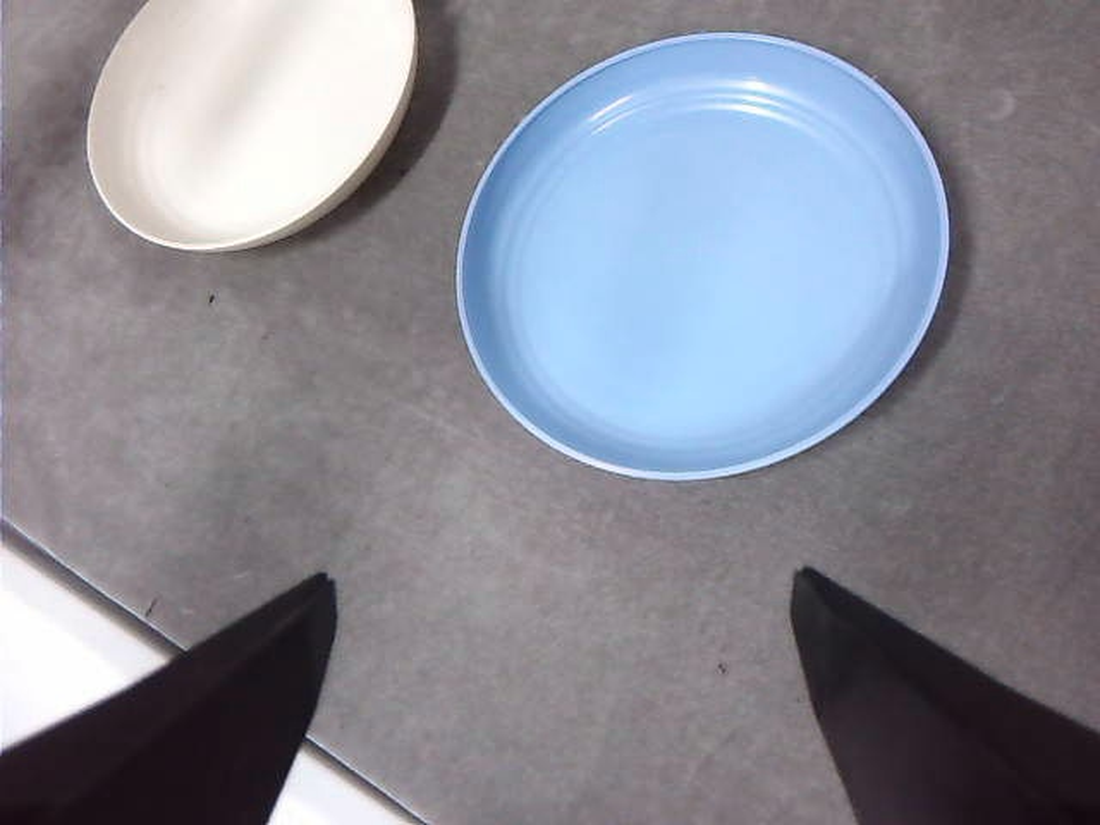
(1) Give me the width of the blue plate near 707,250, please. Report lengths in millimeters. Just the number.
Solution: 200
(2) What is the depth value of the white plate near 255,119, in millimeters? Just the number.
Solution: 417
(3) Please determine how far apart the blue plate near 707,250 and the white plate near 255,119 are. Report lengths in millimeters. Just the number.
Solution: 256
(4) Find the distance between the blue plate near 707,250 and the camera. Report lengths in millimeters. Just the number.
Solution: 338
